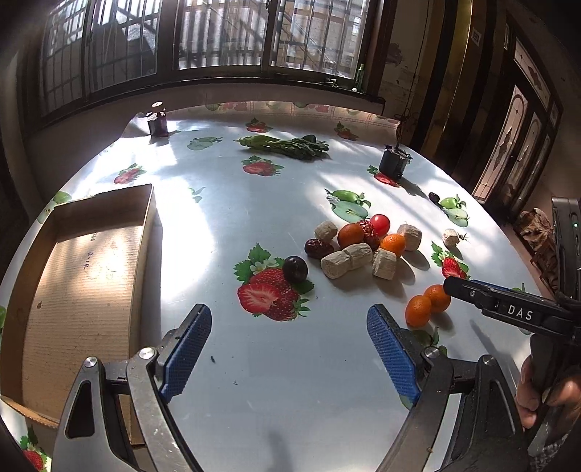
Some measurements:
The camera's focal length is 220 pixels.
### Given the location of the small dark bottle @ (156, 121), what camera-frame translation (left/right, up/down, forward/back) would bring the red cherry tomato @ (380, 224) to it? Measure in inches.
19.5 inches left / 12.6 inches up / 7.7 inches forward.

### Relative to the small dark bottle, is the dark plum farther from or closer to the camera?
Closer.

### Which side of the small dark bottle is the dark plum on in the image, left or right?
Right.

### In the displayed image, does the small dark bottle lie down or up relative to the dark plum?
Up.

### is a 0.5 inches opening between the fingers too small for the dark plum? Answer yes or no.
Yes.

